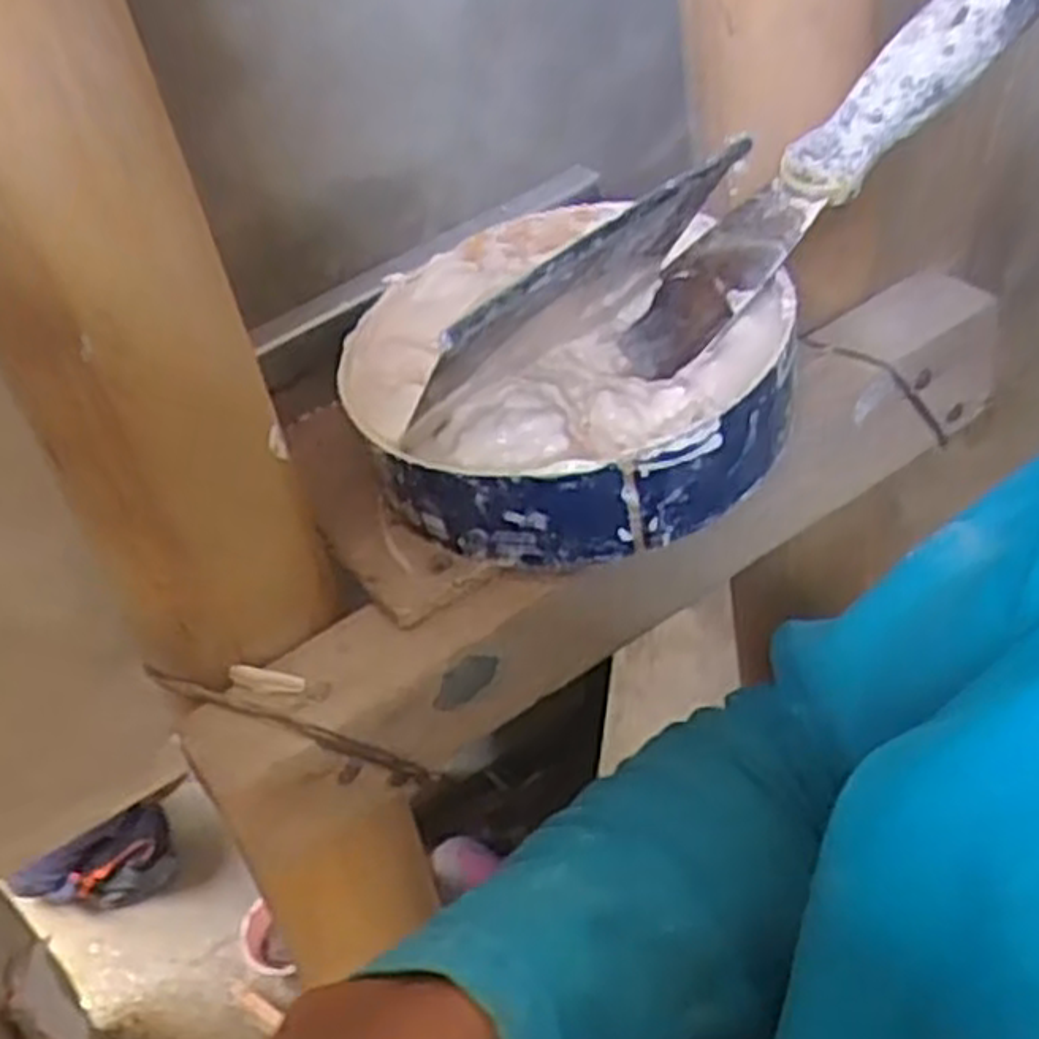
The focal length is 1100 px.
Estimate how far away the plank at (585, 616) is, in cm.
37.1
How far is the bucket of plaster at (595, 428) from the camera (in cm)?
36.7
